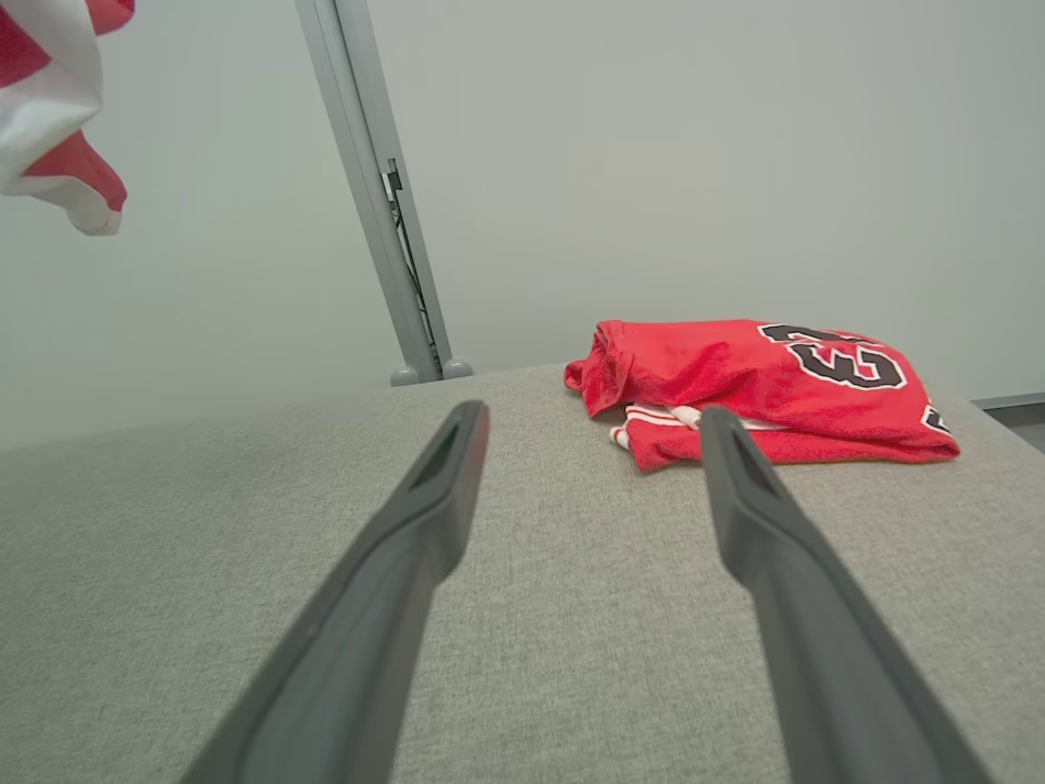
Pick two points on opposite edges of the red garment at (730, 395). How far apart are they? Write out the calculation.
Actual span ≈ 21.4 cm
Opposite edges: (582, 395), (926, 395)
Span in pixels = 926 - 582 = 344 px
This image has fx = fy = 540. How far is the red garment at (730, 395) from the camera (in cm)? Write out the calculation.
Distance from the camera = focal length × actual span / span in pixels = 540 × 21.4 / 344 = 33.6 cm
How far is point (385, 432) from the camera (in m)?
0.365
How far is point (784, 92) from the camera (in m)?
0.597
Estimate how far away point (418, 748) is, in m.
0.186
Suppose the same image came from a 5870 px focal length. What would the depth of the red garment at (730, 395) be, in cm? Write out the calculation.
Distance from the camera = focal length × actual span / span in pixels = 5870 × 21.4 / 344 = 365.2 cm
